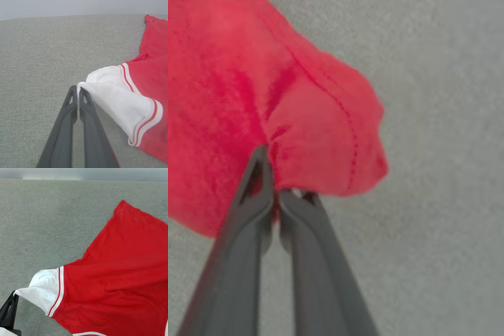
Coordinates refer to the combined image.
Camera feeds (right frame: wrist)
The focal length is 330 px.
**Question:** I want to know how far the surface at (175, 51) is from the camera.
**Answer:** 18.8 cm

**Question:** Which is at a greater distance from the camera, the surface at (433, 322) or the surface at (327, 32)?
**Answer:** The surface at (433, 322)

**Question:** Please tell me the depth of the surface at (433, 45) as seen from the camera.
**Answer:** 25.5 cm

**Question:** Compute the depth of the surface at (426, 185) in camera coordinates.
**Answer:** 25.8 cm

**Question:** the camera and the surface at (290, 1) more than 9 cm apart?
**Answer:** Yes

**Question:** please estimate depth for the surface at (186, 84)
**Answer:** 19.2 cm

